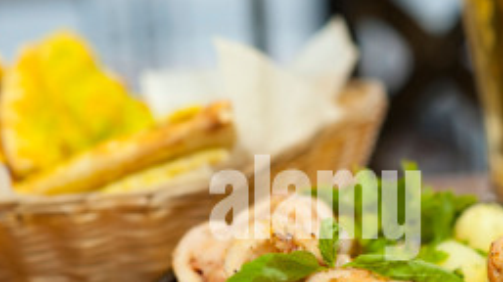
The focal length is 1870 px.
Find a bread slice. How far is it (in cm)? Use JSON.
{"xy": [136, 153], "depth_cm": 98.3}
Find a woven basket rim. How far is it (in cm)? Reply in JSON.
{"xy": [145, 196], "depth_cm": 96.2}
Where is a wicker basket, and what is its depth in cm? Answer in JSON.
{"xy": [114, 230], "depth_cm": 97.2}
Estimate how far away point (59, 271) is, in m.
0.986
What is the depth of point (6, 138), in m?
1.017
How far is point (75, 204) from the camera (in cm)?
95.4
